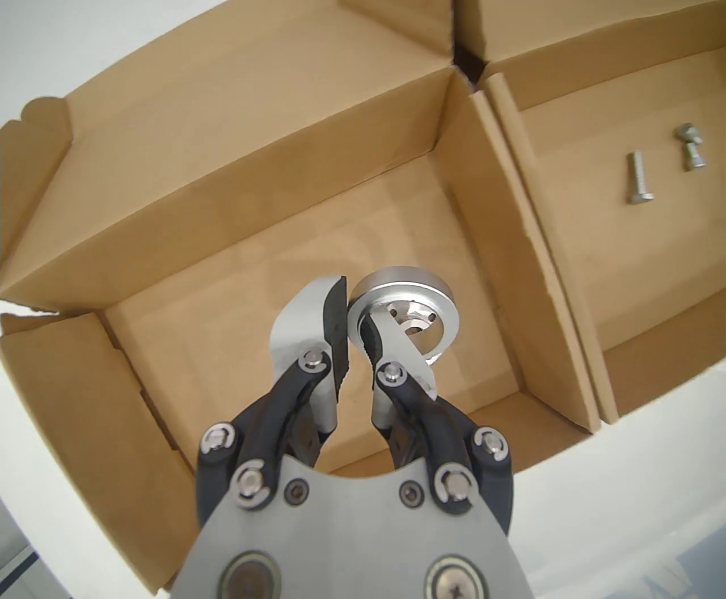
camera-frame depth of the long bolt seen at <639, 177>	7.5 in
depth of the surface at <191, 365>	8.5 in
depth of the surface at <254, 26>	9.2 in
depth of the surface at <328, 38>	6.9 in
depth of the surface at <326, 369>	3.1 in
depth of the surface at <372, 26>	6.6 in
